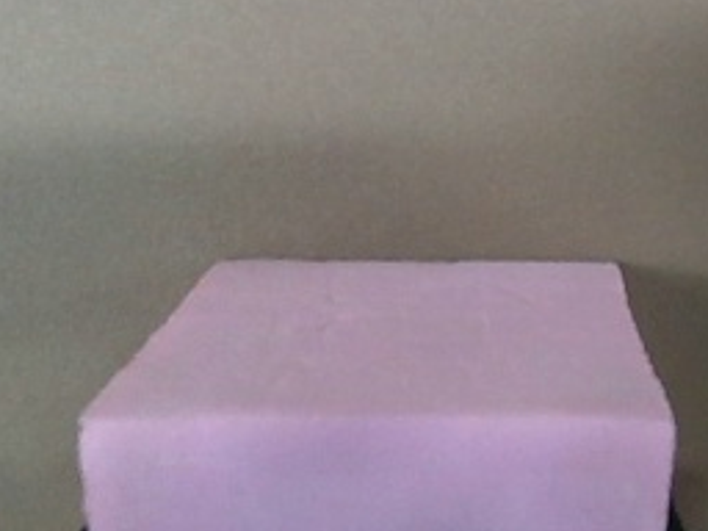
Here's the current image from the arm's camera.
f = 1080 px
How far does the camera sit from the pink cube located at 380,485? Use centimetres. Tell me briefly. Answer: Close to 12.3 centimetres.
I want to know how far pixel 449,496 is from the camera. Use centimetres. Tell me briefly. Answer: 12.3 centimetres.
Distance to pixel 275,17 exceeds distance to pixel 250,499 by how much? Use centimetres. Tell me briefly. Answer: Just about 3.5 centimetres.
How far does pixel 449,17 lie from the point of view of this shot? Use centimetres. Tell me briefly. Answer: Depth: 15.7 centimetres.
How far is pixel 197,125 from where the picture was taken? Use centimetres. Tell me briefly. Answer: Roughly 16.6 centimetres.
